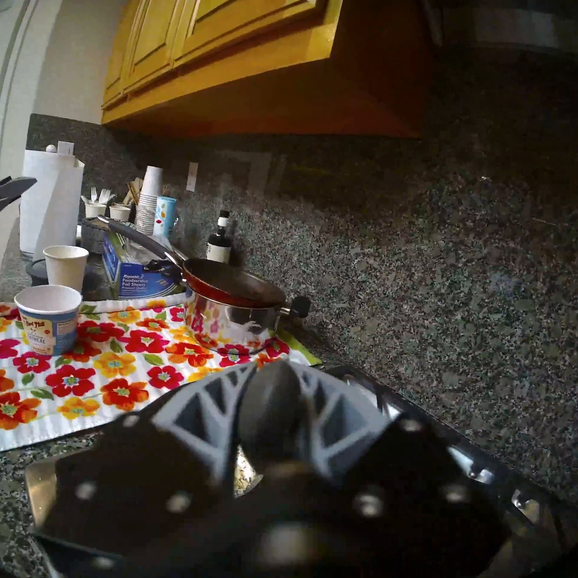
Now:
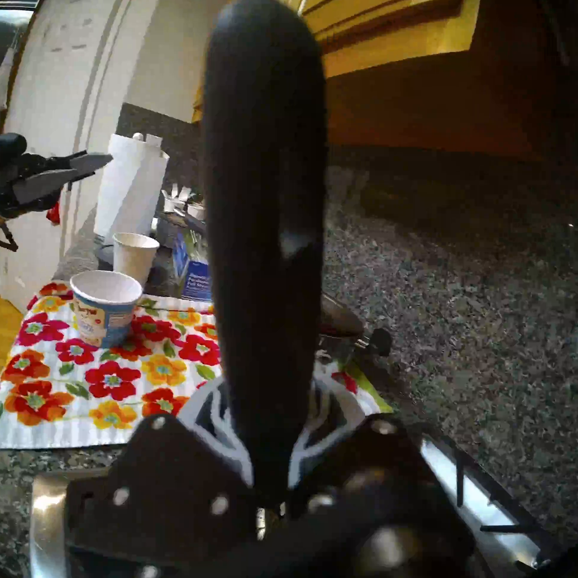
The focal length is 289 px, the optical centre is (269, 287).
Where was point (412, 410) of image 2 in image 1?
[338, 359]
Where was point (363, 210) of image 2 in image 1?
[278, 194]
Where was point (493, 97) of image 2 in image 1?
[360, 90]
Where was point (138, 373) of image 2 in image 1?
[92, 371]
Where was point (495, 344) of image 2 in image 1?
[393, 293]
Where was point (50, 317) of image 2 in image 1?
[1, 338]
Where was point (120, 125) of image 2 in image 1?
[29, 137]
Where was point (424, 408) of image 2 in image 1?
[348, 356]
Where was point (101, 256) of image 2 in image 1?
[33, 272]
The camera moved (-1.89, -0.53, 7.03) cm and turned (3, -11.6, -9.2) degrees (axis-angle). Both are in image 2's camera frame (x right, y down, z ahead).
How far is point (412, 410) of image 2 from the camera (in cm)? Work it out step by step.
Same point in image 1: (338, 359)
Lens distortion: too large to triangulate
Depth ≈ 49.0 cm
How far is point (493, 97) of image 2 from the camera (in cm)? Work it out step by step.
Same point in image 1: (360, 90)
Lens distortion: too large to triangulate
Depth ≈ 26.5 cm
